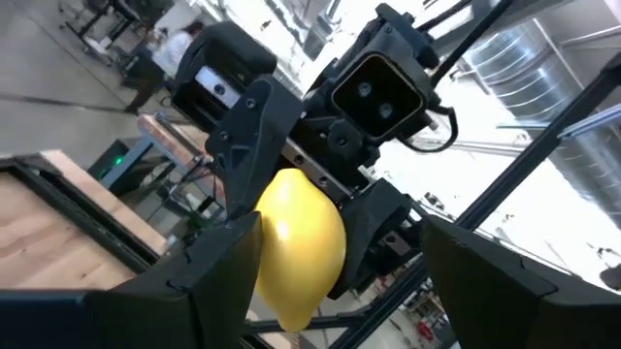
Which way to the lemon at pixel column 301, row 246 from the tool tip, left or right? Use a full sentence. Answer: In this image, the lemon at pixel column 301, row 246 sits on the gripper's left.
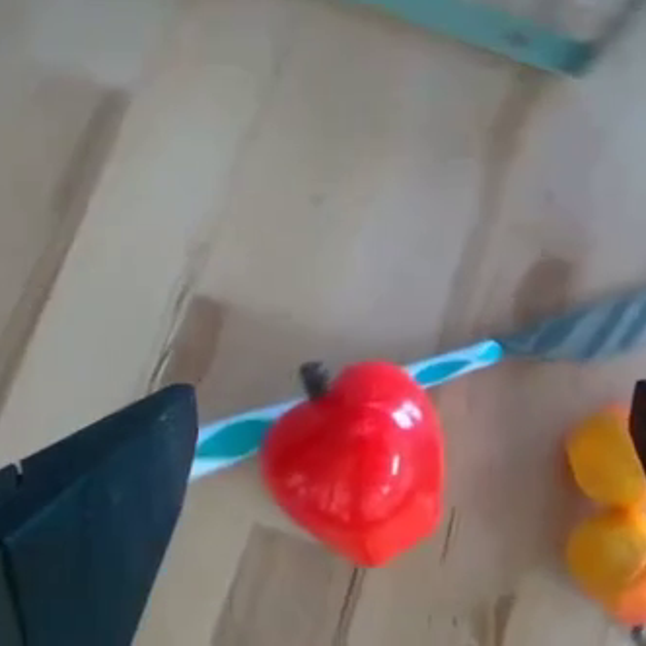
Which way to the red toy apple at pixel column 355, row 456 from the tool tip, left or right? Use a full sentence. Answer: In this image, the red toy apple at pixel column 355, row 456 sits on the gripper's left.
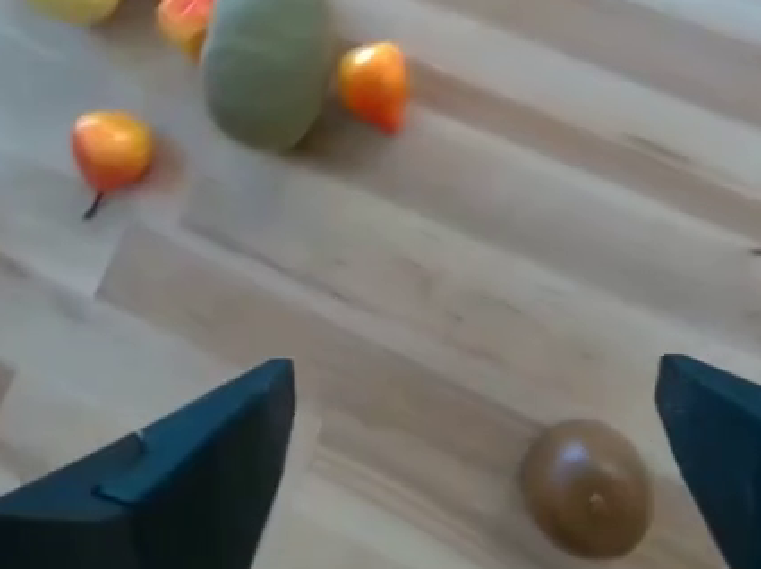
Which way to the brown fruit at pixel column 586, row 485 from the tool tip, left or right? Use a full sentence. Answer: In this image, the brown fruit at pixel column 586, row 485 sits on the gripper's right.
